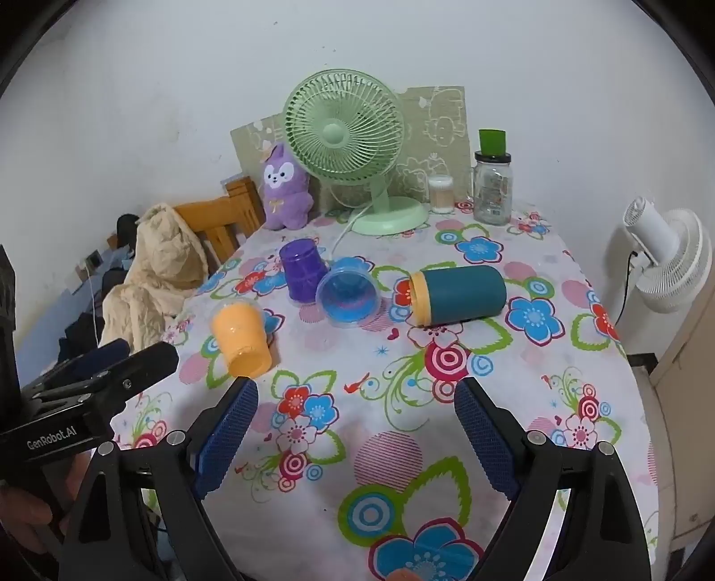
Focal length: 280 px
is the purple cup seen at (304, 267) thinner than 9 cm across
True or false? True
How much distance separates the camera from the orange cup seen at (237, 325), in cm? 29.6 cm, roughly.
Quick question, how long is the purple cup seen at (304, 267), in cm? I'd put the purple cup seen at (304, 267) at 9.1 cm.
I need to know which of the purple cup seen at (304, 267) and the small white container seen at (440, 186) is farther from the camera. The small white container lies farther out.
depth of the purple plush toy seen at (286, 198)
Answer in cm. Estimated at 59.5 cm.
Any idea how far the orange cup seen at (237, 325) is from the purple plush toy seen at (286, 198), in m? The distance is about 0.406 m.
